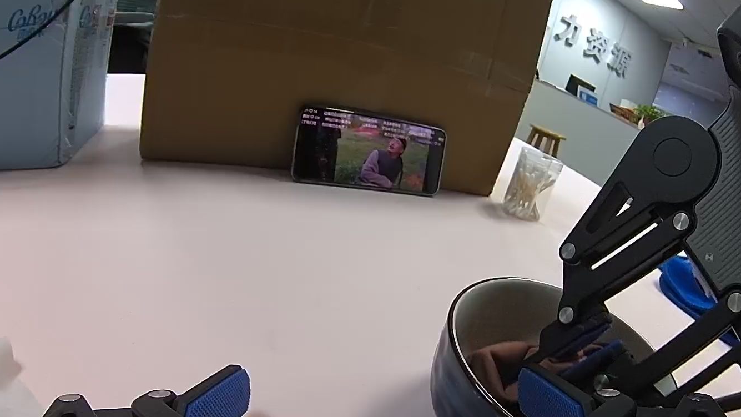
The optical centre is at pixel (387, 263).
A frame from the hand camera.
Relative to the camera, where is the phone? Axes are x right, y down, z forward; units are centimeters.
-1.7, -11.9, 41.5

